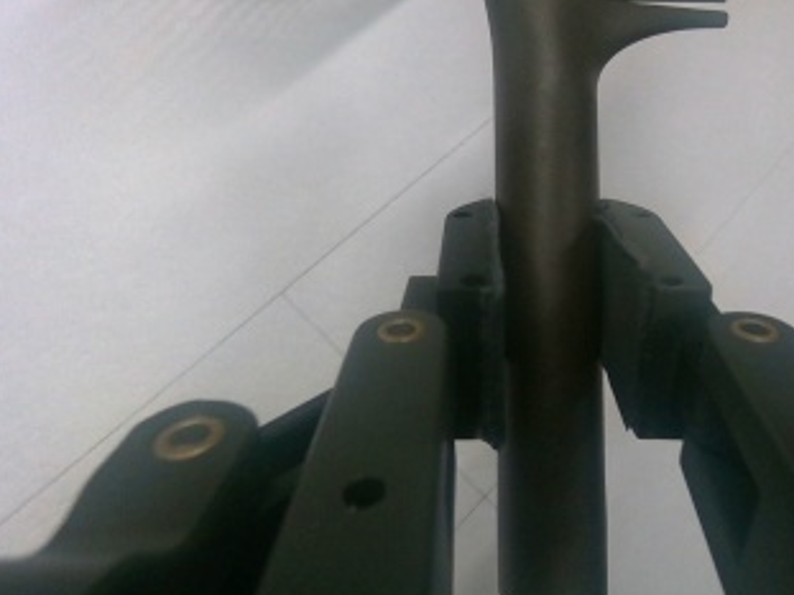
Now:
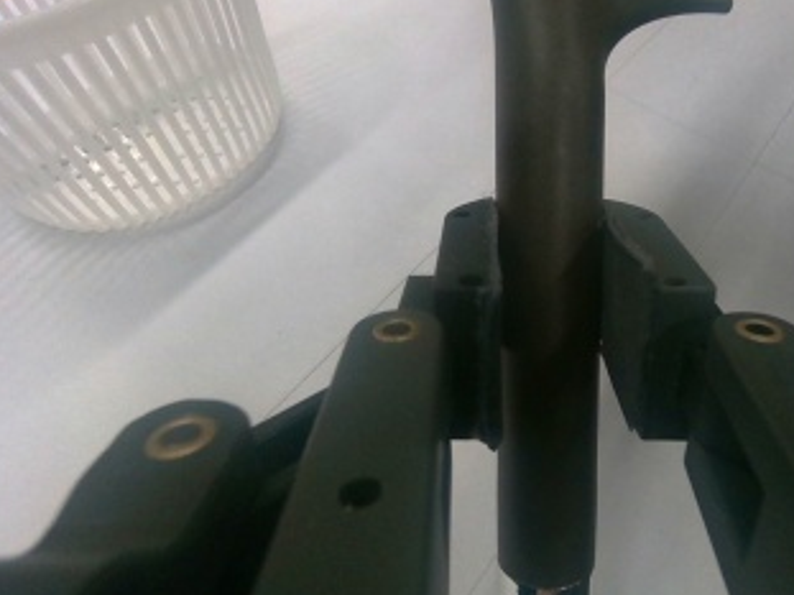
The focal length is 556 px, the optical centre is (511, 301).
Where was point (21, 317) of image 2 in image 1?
[184, 58]
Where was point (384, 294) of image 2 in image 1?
hidden
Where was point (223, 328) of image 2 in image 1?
[376, 90]
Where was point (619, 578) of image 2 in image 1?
hidden
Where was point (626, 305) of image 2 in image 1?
on the gripper
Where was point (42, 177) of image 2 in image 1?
out of view
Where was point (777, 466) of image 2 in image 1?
on the gripper
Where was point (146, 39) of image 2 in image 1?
out of view
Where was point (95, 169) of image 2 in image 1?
out of view
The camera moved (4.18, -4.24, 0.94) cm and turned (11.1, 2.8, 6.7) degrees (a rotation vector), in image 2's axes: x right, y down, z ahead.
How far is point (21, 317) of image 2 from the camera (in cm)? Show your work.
In image 1: (184, 58)
Lens distortion: small
With the camera's turn undone = (184, 58) rotated by (-11.1, -2.8, -6.7) degrees = (147, 211)
Shift in x = 147 - 21 = 126 px
Pixels from centre = 147 - 511 = -364 px
Depth = (focal length * move right - pixels from centre * move ahead) / shift = (556 * 4.18 - (-364) * 0.94) / 126 = (2324.08 - (-342.16)) / 126 = 2666.24 / 126 = 21.2 cm
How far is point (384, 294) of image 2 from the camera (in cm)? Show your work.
In image 1: hidden, so can't triangulate
Estimated depth ≈ 22.6 cm
